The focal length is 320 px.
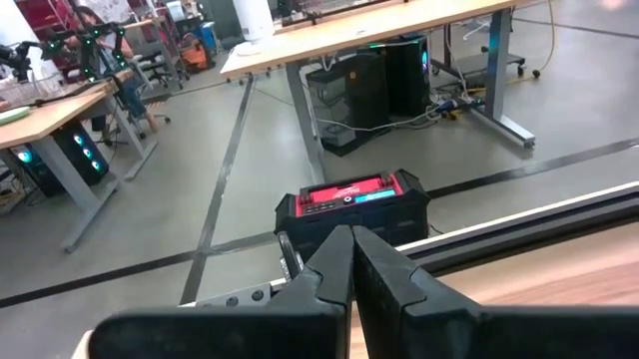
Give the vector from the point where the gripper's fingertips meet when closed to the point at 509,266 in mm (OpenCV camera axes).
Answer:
(134, 45, 137)

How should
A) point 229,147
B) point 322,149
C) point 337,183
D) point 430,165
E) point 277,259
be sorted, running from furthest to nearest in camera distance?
point 229,147 > point 322,149 > point 430,165 > point 277,259 > point 337,183

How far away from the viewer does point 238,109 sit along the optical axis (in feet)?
11.226

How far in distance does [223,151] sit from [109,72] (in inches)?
44.14

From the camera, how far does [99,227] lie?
205.8cm

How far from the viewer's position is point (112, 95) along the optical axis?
2426 millimetres

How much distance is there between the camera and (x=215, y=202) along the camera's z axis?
2012 millimetres

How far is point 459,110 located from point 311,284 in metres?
2.514

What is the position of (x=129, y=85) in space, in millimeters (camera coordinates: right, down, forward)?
(-1647, -834, 2736)

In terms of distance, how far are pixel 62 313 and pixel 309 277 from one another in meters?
1.968

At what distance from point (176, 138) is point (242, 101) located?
873 mm

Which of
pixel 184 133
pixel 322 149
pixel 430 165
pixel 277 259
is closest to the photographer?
pixel 277 259

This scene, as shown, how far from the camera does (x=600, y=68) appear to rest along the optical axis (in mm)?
2420

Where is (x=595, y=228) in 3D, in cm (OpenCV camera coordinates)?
(21.9, 3.7, 25.7)

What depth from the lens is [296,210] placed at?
1.114m

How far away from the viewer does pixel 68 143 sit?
2.316m

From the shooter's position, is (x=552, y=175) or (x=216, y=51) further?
(x=216, y=51)

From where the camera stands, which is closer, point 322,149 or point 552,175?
point 552,175

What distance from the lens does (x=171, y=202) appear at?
2.128m

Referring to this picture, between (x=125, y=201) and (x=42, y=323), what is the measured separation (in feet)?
3.139

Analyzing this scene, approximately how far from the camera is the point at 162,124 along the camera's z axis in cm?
355.0

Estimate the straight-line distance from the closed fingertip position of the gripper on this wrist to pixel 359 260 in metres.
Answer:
0.023

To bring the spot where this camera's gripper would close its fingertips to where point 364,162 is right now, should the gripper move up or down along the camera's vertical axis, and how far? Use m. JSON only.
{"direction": "up", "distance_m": 0.150}

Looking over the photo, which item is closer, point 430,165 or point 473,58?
point 430,165

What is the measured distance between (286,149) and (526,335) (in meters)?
2.423

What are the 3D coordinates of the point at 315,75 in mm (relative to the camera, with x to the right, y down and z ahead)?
(-44, -648, 1946)

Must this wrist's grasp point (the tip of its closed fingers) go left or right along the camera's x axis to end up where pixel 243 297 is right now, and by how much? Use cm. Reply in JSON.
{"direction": "left", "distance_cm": 7.1}
